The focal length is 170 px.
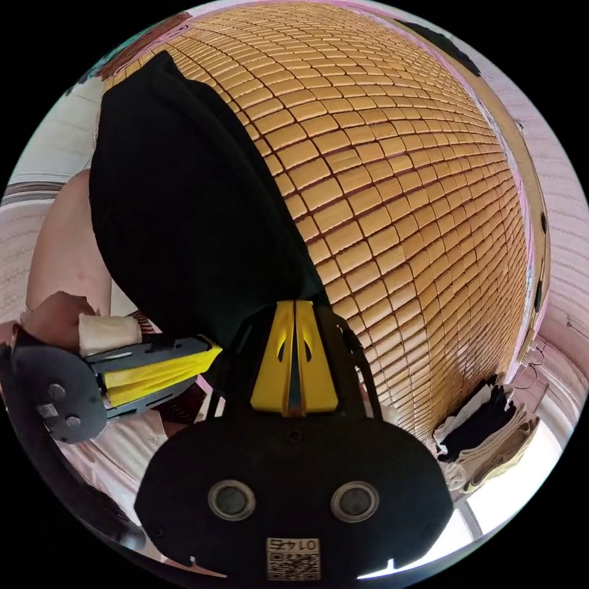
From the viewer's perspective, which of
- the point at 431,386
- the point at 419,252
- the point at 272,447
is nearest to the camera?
the point at 272,447

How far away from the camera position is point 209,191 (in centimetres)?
14.1

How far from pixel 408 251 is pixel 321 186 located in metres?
0.14

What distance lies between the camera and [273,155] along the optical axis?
142 millimetres

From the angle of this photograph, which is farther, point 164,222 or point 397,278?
point 397,278

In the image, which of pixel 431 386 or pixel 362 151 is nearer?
pixel 362 151

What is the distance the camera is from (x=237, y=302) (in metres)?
0.18

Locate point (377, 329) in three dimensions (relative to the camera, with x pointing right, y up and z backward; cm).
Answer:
(10.8, -3.7, -21.1)

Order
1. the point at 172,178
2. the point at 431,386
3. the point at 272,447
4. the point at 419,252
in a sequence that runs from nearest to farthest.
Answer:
the point at 272,447
the point at 172,178
the point at 419,252
the point at 431,386

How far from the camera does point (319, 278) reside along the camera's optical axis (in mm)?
182

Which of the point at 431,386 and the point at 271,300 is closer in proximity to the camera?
the point at 271,300

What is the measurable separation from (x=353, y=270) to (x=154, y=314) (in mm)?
246

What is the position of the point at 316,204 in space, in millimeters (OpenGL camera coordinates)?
(22, 103, -165)

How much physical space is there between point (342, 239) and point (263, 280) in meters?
0.10

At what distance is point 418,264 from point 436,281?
5.0cm

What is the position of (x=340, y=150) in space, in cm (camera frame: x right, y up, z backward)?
(5.0, 17.1, -14.7)

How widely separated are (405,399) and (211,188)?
43.8cm

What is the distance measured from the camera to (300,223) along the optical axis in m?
0.17

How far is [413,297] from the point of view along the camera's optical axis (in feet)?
0.68

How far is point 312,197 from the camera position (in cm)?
16.2

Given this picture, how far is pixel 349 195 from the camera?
16.5 centimetres

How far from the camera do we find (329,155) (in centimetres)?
14.8

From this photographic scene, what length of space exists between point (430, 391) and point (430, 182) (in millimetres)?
384
